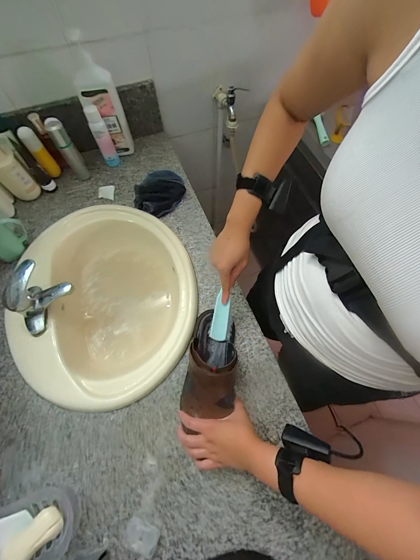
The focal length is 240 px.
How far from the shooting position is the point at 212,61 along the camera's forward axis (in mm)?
748

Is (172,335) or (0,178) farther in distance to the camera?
(0,178)

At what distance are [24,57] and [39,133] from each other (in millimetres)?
163

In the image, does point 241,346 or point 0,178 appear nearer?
point 241,346

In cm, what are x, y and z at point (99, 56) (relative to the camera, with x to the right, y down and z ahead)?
(-31.6, -63.9, 68.2)

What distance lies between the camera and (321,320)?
1.099 feet

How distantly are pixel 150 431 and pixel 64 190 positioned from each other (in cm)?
70.4

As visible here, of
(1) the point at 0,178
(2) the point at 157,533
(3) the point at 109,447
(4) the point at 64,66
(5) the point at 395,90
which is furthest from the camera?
(1) the point at 0,178

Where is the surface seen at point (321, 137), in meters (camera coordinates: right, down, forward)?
(0.343, -0.440, 0.736)

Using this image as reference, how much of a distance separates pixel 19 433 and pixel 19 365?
0.134m

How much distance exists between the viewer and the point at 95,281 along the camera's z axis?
68.6cm

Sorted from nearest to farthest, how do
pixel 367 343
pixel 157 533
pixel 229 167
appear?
pixel 367 343 → pixel 157 533 → pixel 229 167

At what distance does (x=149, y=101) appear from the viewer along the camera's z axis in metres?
0.727

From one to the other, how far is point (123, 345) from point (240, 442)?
37.6 cm

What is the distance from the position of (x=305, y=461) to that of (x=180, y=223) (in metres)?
0.585

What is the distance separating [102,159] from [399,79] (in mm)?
788

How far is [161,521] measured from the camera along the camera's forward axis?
41.9cm

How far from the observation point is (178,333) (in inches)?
22.00

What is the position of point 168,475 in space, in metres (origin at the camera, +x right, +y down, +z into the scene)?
(-0.079, 0.367, 0.449)

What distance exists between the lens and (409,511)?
0.709 feet

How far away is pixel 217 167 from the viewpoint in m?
1.074

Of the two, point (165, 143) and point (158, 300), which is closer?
point (158, 300)

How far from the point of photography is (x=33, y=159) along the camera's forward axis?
0.667m
